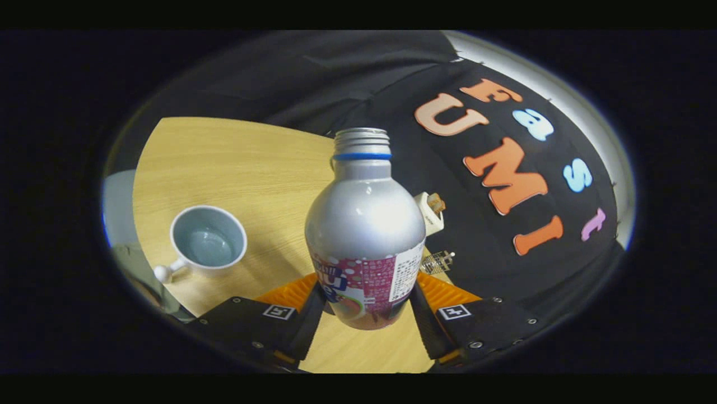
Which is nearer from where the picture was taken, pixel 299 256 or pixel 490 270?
pixel 299 256

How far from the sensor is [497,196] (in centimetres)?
68.9

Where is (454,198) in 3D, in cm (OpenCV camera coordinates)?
(43.9, -3.4, 79.6)

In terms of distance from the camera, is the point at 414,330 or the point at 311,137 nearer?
the point at 414,330

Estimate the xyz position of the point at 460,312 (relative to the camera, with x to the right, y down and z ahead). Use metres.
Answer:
(0.048, 0.062, 0.064)

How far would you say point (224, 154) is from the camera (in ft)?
0.91

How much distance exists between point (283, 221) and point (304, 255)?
87 mm

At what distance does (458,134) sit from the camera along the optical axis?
0.76m

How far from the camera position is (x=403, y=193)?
0.09m

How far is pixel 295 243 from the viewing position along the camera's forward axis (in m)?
0.32

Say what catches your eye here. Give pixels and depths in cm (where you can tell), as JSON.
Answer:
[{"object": "wooden table", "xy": [247, 168], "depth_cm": 31.8}, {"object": "pale blue cup", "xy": [207, 240]}, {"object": "silver metal bottle", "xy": [364, 224], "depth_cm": 8.0}]

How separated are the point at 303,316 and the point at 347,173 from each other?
0.289 feet

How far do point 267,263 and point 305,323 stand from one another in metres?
0.22

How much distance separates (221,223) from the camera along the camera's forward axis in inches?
6.19

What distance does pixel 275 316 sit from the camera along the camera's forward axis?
6.2 cm

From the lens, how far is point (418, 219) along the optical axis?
0.305ft

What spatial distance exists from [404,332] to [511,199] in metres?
0.80
